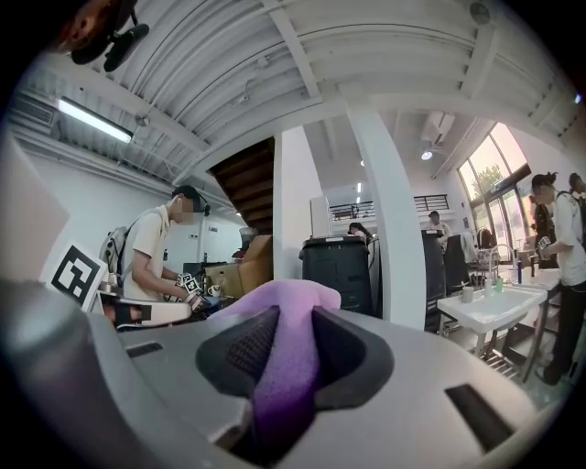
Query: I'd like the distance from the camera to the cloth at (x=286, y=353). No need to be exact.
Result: about 9cm
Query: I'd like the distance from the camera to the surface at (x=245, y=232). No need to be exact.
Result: about 247cm
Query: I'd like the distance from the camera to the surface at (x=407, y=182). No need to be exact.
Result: about 66cm
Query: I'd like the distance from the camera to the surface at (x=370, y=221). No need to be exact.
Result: about 554cm
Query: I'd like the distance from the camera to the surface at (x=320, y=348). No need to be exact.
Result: about 9cm
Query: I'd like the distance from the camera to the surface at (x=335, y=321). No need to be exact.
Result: about 8cm
